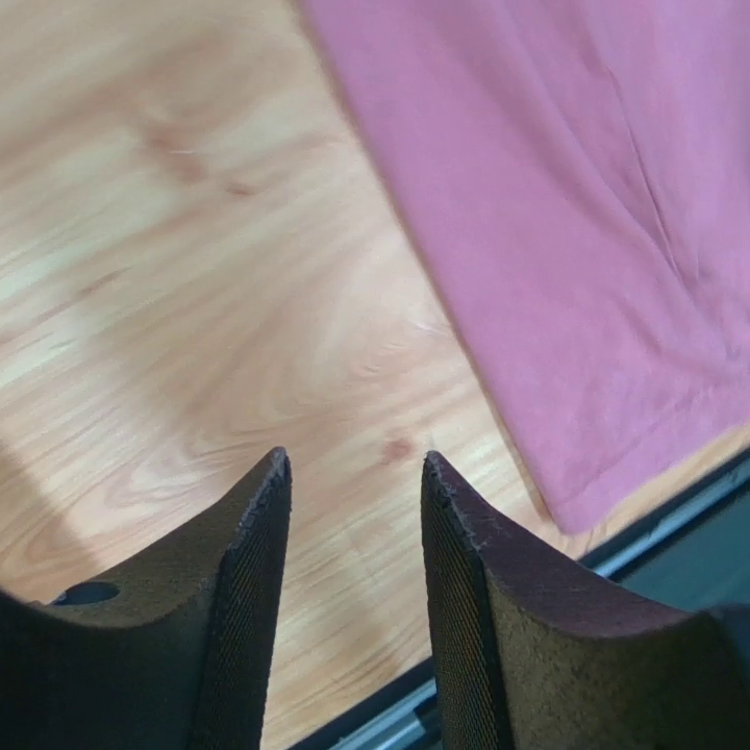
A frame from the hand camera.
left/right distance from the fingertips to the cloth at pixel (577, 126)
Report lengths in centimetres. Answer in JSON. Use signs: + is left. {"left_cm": -10.2}
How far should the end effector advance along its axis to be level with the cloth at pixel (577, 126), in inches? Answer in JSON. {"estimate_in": 8.5}
